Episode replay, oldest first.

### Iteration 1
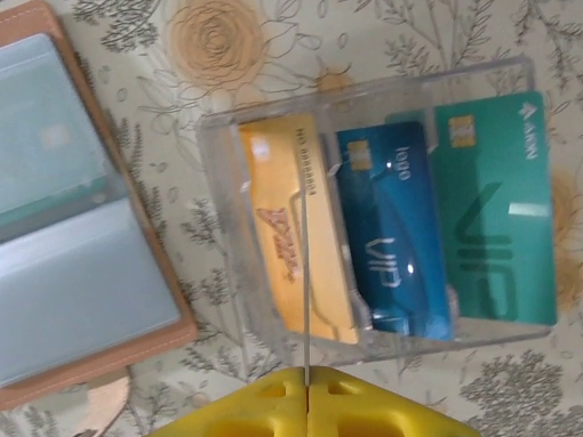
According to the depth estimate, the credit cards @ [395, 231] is 16.8 centimetres from the camera.
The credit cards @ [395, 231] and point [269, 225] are 5.1 centimetres apart.
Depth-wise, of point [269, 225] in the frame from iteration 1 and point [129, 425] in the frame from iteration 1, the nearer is point [269, 225] in the frame from iteration 1.

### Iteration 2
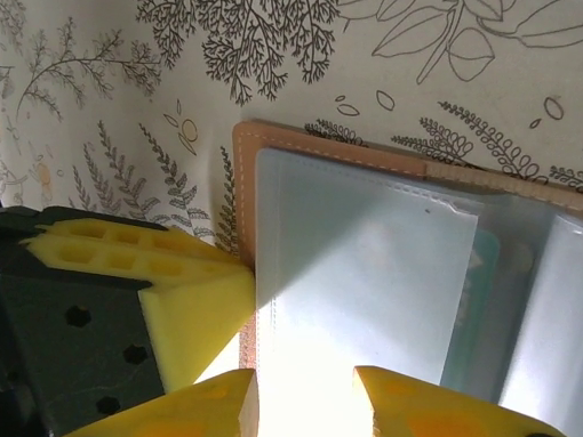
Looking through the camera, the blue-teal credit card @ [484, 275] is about 9.2 centimetres away.

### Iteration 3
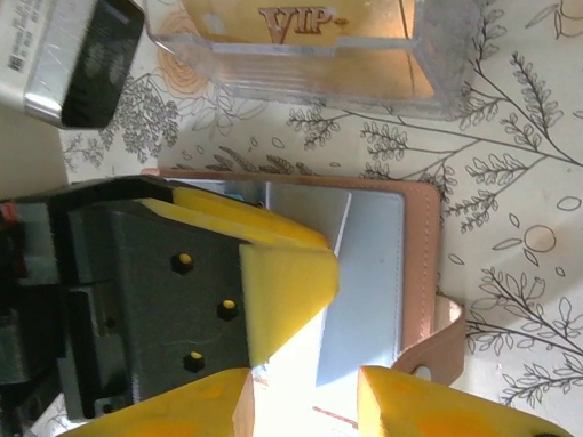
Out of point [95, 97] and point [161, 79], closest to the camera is point [95, 97].
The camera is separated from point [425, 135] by 15.5 centimetres.

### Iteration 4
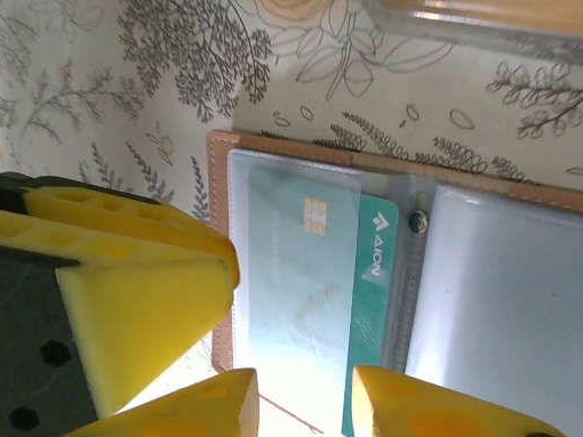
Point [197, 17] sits 15.7 centimetres from the camera.
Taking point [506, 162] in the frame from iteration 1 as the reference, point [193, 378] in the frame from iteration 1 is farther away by 7.4 centimetres.

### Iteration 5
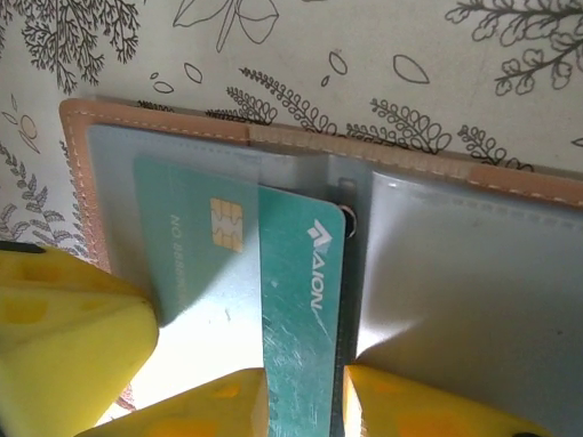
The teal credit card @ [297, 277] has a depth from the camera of 8.8 centimetres.

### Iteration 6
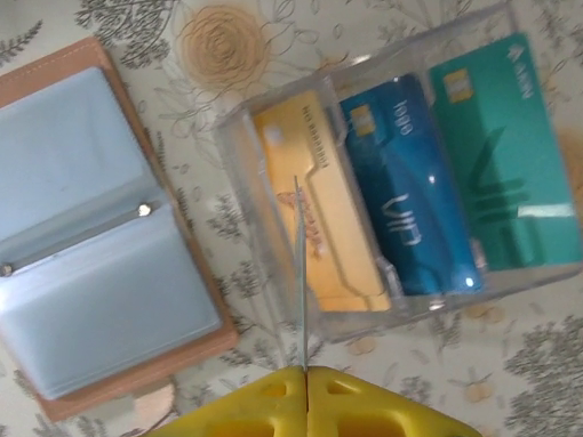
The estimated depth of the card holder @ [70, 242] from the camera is 20.8 centimetres.
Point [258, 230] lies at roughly 22.0 centimetres from the camera.
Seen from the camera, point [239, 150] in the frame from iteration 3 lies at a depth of 20.5 centimetres.
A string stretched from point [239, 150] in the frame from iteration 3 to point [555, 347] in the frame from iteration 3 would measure 14.6 centimetres.
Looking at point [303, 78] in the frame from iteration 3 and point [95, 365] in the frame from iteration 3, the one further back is point [303, 78] in the frame from iteration 3.
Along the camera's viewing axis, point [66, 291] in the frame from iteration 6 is 20.8 centimetres out.
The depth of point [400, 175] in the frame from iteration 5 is 7.5 centimetres.
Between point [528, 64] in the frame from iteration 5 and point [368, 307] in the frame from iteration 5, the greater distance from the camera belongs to point [368, 307] in the frame from iteration 5.
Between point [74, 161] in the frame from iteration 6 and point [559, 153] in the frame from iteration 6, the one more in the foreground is point [559, 153] in the frame from iteration 6.
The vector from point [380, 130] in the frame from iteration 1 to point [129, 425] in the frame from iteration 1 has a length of 19.3 centimetres.
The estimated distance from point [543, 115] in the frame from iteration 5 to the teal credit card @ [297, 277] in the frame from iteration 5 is 5.0 centimetres.
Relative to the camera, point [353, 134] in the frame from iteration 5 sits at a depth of 8.2 centimetres.
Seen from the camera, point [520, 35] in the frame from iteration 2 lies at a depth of 8.1 centimetres.
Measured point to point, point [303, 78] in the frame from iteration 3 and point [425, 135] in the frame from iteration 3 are 4.7 centimetres apart.
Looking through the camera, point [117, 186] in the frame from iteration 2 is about 18.8 centimetres away.
